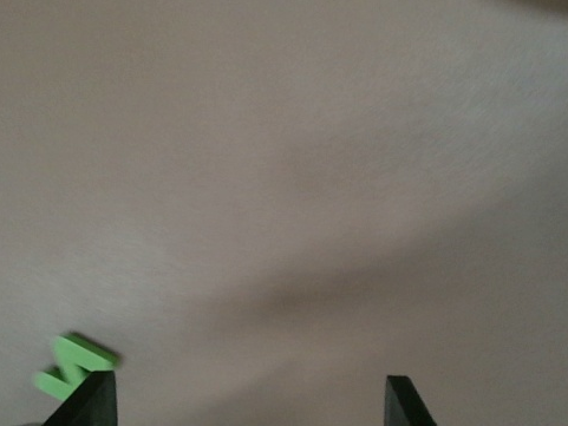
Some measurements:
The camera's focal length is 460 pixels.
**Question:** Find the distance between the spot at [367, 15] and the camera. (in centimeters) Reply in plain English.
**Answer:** Around 23.6 centimetres.

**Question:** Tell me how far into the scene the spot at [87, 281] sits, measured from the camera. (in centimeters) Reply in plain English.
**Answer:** Estimated at 23.4 centimetres.

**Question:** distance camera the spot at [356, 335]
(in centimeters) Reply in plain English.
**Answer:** That's 23.4 centimetres.

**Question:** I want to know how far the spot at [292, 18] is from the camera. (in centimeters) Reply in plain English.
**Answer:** About 23.6 centimetres.

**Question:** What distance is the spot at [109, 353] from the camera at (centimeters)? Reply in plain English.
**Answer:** The camera is 23.4 centimetres from the spot at [109, 353].

